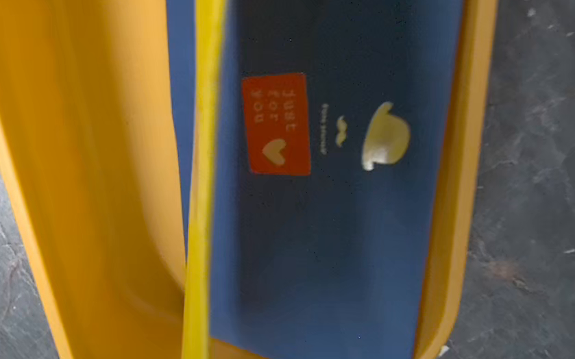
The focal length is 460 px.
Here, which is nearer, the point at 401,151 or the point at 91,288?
the point at 401,151

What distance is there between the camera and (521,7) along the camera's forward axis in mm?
231

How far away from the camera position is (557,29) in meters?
0.239

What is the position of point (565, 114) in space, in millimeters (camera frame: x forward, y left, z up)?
(256, -132, 28)

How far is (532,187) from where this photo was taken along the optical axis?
267 mm

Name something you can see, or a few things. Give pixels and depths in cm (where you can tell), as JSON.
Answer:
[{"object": "bright yellow paper envelope", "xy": [209, 80]}, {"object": "navy envelope", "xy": [340, 9]}, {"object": "mustard-yellow plastic tray", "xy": [29, 80], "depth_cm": 15.9}]

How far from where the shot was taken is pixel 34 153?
15.7 centimetres

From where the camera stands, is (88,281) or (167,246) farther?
(167,246)

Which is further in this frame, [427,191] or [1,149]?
[427,191]

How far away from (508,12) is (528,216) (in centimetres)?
10.2

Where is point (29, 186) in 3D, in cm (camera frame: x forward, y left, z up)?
(15.3, 9.3, -0.2)

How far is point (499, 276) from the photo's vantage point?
0.284 m

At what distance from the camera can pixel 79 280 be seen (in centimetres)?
18.5

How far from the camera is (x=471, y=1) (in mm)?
156

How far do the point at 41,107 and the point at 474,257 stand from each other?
0.234 meters

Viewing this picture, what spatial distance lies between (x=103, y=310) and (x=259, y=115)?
0.113 m

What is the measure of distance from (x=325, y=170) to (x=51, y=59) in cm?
11.7

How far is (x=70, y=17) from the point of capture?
0.608ft
